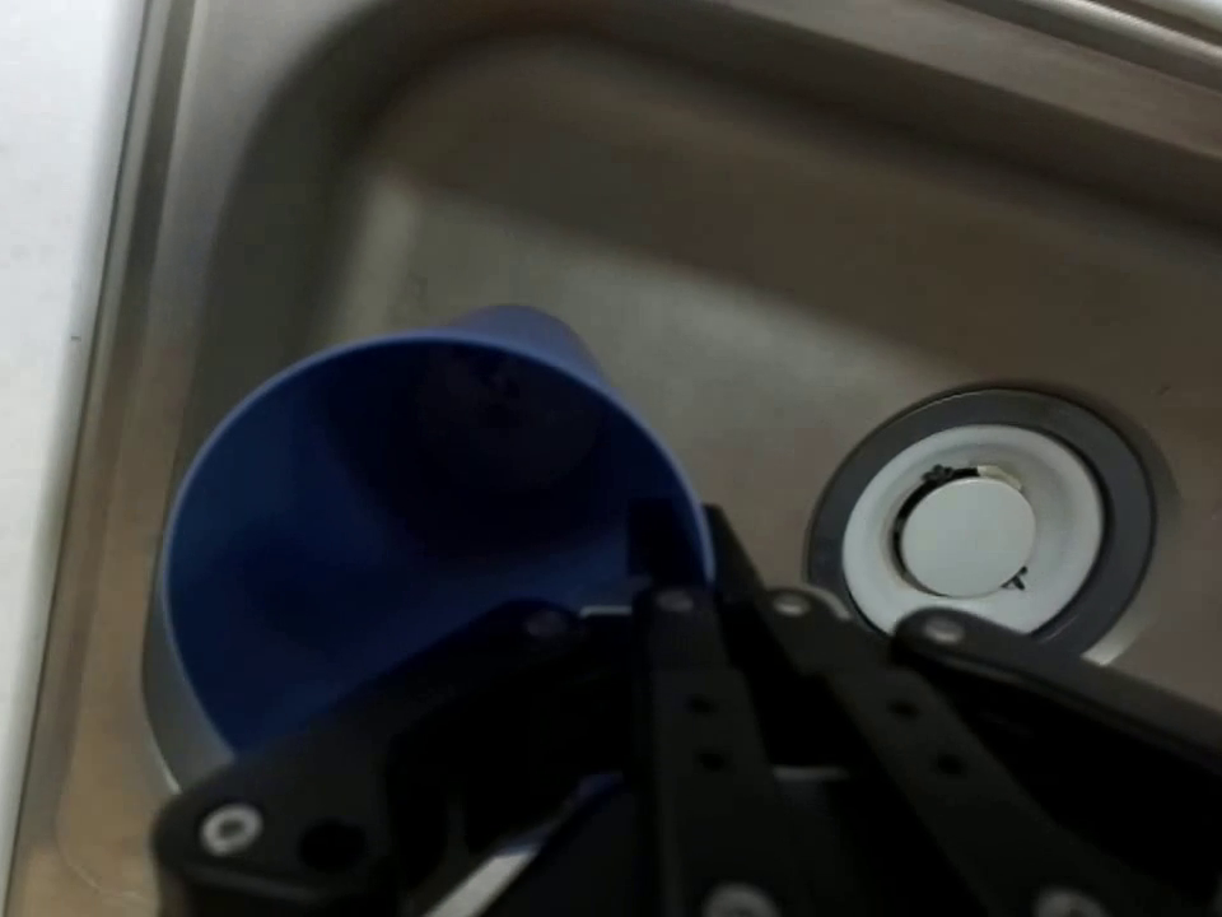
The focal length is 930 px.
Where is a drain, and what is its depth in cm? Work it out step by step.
Position in the image: (968, 536)
Endpoints: (823, 497), (1154, 530)
Size in pixels = √((1154 - 823)² + (530 - 497)²) = 333 px
True size ≈ 18.8 cm
Distance from the camera = focal length × true size / size in pixels = 930 × 18.8 / 333 = 52.5 cm
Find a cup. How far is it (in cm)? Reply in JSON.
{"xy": [307, 522], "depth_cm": 19.7}
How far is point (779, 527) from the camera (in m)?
0.526
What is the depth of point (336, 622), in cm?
19.3
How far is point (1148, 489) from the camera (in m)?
0.518
